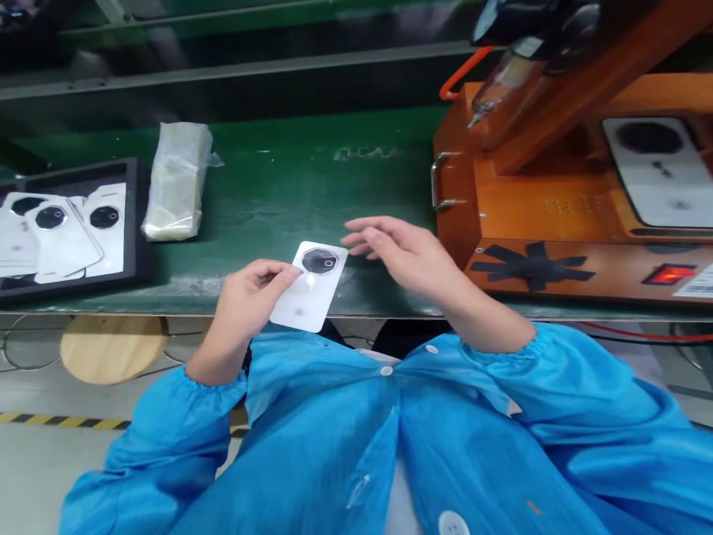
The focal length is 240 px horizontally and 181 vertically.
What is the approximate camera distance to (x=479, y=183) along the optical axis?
0.979 feet

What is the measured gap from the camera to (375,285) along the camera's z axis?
0.366 meters

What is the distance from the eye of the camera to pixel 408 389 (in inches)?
12.15

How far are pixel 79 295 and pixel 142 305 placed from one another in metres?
0.125

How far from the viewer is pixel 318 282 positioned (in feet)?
1.115

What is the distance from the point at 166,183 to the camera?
316 mm

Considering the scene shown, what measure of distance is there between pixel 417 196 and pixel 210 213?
33.7cm

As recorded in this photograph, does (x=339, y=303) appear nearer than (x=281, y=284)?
No

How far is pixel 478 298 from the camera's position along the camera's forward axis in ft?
0.805

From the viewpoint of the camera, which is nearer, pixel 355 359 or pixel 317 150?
pixel 355 359

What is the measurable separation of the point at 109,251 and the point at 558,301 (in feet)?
2.130

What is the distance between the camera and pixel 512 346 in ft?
0.821

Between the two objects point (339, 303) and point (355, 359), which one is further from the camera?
point (355, 359)

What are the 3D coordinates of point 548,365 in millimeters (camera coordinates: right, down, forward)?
(159, 112, 245)

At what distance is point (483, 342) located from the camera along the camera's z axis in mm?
258

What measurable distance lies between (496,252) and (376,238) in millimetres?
128

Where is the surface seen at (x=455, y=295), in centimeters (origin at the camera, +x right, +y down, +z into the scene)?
(8.5, 3.4, 23.8)

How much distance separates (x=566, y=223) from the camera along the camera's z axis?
29.2cm

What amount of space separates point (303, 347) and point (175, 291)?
0.259 metres

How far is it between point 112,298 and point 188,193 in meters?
0.250

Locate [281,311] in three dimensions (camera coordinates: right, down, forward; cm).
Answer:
(-10.4, 8.3, 31.8)
